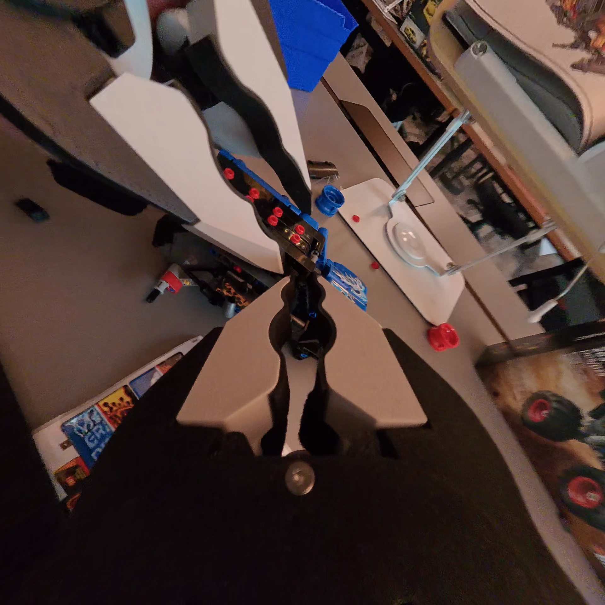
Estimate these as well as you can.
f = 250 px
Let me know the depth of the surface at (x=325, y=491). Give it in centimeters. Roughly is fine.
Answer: 5 centimeters.
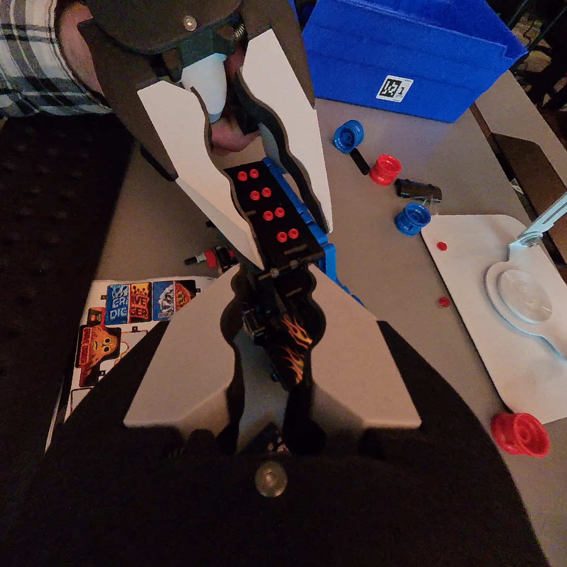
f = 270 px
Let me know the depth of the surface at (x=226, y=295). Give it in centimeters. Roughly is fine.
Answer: 10 centimeters.
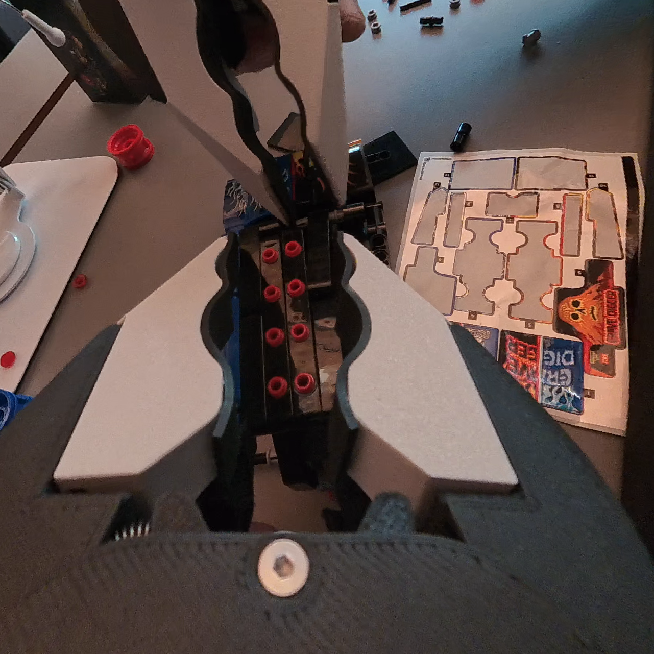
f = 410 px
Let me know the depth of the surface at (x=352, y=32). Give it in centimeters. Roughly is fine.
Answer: 16 centimeters.
